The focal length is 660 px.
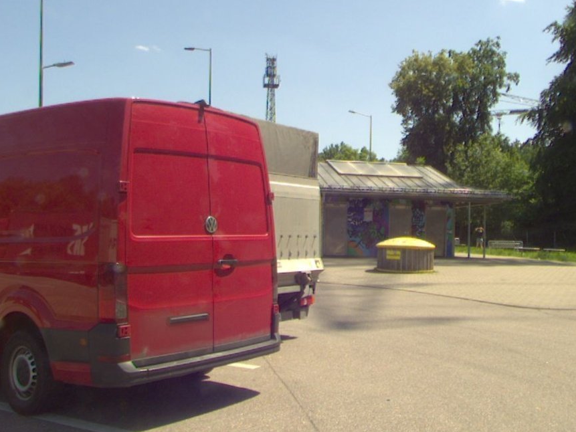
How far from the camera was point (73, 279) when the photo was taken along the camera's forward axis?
514 centimetres

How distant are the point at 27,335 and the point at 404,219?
1002 inches

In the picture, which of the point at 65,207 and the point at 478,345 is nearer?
the point at 65,207

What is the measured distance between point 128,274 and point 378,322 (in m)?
6.76

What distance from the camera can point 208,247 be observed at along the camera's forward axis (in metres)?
5.52

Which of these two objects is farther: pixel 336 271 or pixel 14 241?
pixel 336 271

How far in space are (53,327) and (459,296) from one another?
1127 centimetres

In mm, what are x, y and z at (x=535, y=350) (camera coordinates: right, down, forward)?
(3169, 1652, 8220)

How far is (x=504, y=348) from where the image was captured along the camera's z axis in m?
8.37

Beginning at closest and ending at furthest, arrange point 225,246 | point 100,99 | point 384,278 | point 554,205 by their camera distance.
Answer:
point 100,99, point 225,246, point 384,278, point 554,205

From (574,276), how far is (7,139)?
18186 mm

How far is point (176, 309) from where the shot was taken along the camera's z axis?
5241 millimetres

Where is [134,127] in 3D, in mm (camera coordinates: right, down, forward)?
(-1171, -651, 5097)

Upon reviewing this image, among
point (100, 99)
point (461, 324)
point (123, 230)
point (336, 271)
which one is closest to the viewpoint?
point (123, 230)

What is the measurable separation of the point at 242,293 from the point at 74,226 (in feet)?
4.94

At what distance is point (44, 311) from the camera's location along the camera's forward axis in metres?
5.36

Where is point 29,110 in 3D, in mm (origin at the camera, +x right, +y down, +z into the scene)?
(-2221, -874, 5796)

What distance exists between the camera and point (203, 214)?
18.1 ft

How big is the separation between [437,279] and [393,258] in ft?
7.28

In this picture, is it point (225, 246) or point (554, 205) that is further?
point (554, 205)

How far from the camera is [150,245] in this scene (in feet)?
16.7

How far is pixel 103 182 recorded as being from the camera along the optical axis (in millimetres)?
5080

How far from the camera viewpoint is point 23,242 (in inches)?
221
